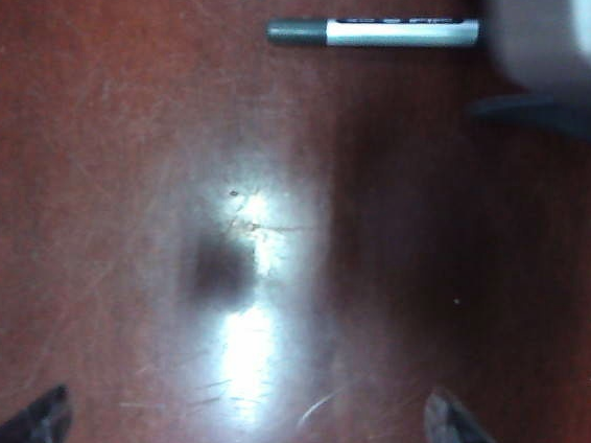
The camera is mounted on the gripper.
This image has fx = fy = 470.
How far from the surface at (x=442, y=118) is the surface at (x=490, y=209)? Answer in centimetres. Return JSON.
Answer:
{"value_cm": 4.1}
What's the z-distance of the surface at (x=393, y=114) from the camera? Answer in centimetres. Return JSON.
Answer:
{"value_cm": 18.8}
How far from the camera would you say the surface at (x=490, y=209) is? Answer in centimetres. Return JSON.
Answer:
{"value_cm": 18.8}
